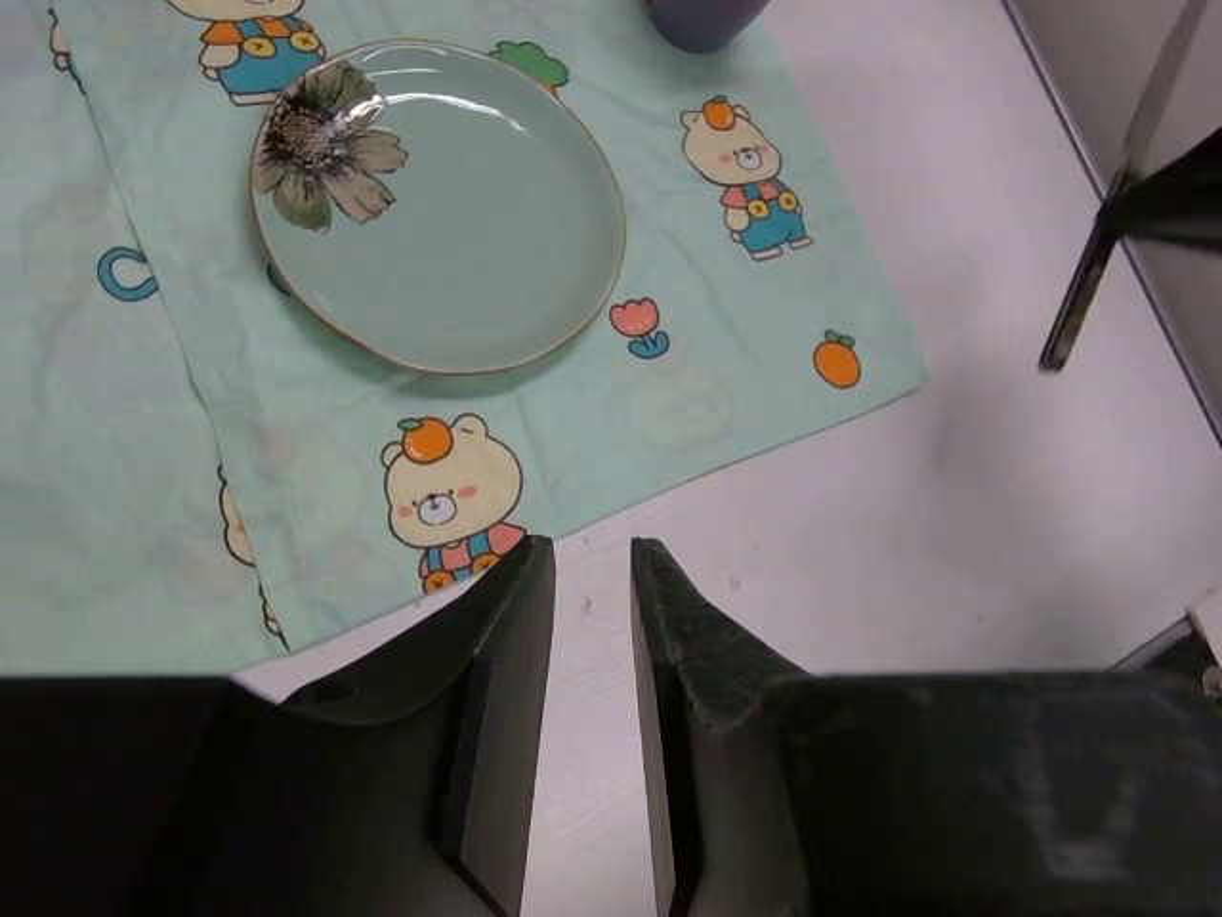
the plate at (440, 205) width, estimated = 193 millimeters
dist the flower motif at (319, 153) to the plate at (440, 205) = 66 millimeters
